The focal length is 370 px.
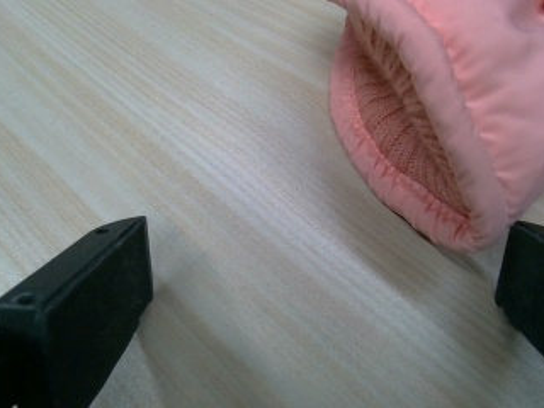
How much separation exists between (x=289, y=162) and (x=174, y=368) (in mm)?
67

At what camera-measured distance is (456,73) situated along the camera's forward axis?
7.2 cm

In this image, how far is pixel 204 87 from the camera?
0.134 metres

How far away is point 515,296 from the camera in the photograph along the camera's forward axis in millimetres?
78

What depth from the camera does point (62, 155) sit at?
12.3 centimetres

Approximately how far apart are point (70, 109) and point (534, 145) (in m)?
0.140

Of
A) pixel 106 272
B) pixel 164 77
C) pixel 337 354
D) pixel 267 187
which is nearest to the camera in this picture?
pixel 106 272

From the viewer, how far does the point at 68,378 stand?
57 mm

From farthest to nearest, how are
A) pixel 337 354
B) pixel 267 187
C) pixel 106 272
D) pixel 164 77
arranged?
pixel 164 77 > pixel 267 187 > pixel 337 354 > pixel 106 272

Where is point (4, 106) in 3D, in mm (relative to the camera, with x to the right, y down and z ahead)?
(-94, -35, 133)

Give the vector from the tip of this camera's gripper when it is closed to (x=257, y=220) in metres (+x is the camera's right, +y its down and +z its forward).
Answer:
(-0.018, -0.002, -0.003)

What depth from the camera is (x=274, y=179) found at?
115 millimetres

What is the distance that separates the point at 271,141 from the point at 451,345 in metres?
0.079

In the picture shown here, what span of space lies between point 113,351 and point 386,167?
84mm

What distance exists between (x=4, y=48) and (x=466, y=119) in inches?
6.59

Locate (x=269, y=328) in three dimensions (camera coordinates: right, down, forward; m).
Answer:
(-0.001, 0.032, 0.095)

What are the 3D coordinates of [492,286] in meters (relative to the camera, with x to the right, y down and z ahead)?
(0.060, 0.022, 0.098)

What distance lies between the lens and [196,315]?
0.320 ft

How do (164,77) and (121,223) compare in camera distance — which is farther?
(164,77)

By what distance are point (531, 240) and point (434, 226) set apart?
27mm

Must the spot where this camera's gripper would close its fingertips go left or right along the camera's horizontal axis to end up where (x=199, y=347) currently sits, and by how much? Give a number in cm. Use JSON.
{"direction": "left", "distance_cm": 3.2}

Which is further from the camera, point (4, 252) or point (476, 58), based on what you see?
point (4, 252)

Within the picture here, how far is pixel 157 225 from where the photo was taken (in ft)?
0.360

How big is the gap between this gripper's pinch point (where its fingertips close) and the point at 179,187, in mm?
43

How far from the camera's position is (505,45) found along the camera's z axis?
7.4 cm

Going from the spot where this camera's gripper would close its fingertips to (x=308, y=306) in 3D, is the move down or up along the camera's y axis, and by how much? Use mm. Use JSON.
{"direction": "down", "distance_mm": 21}
